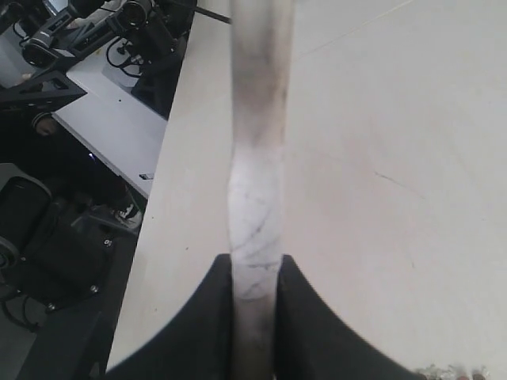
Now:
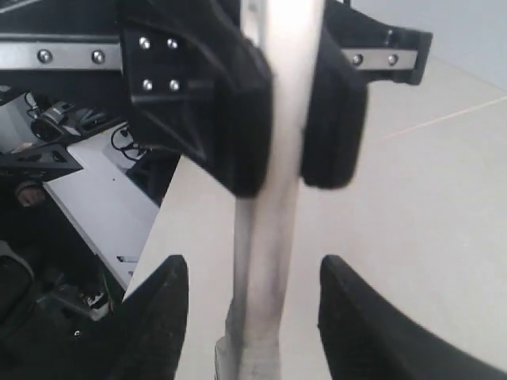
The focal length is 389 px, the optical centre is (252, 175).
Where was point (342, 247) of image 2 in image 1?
[354, 128]
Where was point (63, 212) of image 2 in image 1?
[78, 139]
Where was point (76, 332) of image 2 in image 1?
[106, 241]
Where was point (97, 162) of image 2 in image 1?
[99, 84]
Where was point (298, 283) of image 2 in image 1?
[311, 169]
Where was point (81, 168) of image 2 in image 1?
[85, 92]
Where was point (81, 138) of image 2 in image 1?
[76, 60]
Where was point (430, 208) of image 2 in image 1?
[447, 73]
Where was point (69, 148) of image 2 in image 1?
[68, 73]
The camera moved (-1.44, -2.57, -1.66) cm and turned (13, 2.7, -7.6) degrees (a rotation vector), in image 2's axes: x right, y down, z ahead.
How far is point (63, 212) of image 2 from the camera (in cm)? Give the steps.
Match in image 1: (78, 139)
Lens distortion: small
Without the rotation = (78, 139) rotated by (-13, -2.7, 7.6) degrees = (56, 203)
Disparity in y = 203 - 212 = -9 px, too small to triangulate
Depth ≈ 129.9 cm
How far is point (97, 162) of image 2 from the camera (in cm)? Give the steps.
Match in image 1: (99, 84)
Lens distortion: small
Without the rotation = (99, 84) rotated by (-13, -2.7, 7.6) degrees = (90, 153)
Disparity in y = 153 - 162 = -9 px, too small to triangulate
Depth ≈ 127.0 cm
